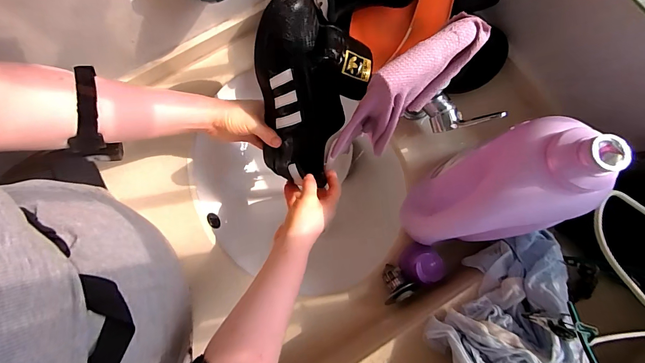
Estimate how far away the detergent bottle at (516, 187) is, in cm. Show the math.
Endpoints: (401, 226), (627, 142)
Real span ~ 27.8 cm
Span in the image = sqrt((627 - 401)**2 + (226 - 142)**2) = 241 px
Focal length ~ 340 px
Depth = focal length * real span / span in the image = 340 * 27.8 / 241 = 39.2 cm
